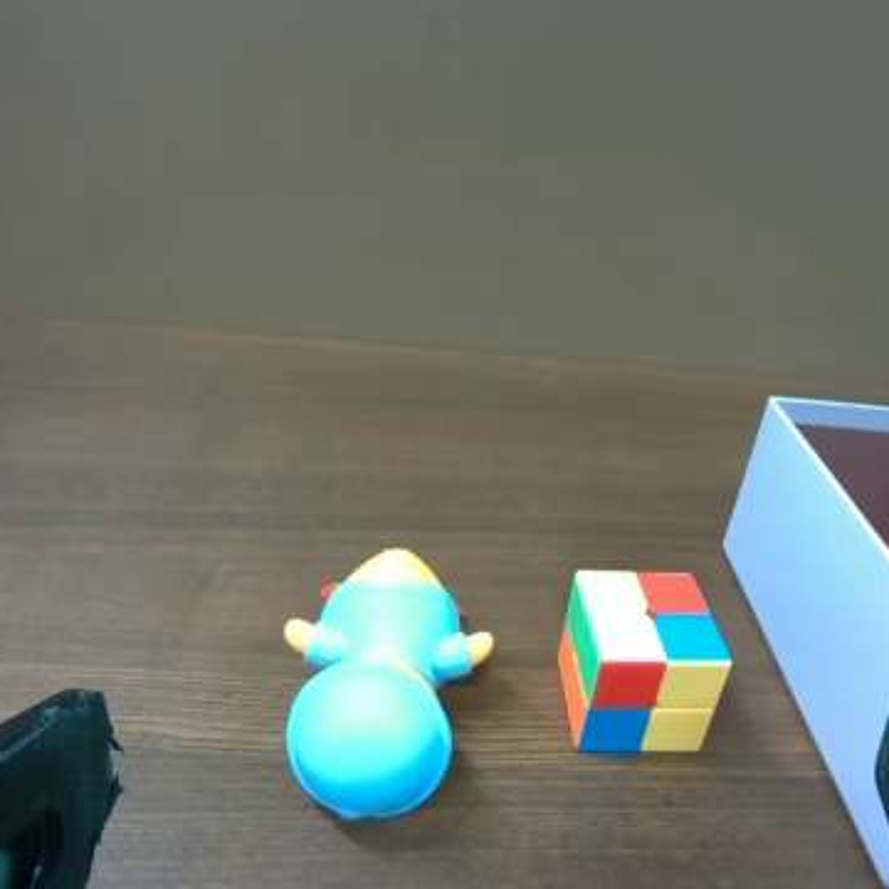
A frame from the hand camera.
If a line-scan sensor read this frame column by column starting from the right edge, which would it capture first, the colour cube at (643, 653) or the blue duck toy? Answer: the colour cube
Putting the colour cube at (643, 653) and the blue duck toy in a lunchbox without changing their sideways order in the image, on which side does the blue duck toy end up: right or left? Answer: left
